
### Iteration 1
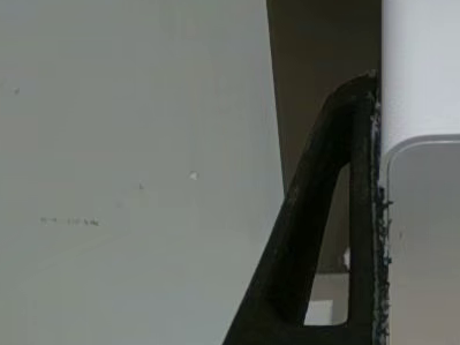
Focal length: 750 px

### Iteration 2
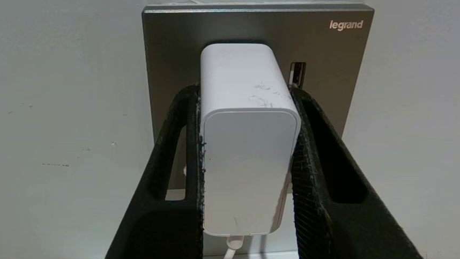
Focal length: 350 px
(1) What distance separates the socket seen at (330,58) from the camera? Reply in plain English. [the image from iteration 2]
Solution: The estimated depth of the socket seen at (330,58) from the camera is 0.144 metres.
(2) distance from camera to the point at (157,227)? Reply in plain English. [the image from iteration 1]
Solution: Measured from the camera, the point at (157,227) is 0.187 metres away.
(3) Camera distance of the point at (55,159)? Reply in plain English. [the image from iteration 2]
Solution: From the lens, the point at (55,159) is about 0.170 metres away.
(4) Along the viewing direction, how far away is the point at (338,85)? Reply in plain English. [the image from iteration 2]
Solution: The z-distance from the camera to the point at (338,85) is 0.153 metres.
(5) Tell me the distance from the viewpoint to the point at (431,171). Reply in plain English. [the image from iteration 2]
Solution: The point at (431,171) is at a depth of 0.199 metres.
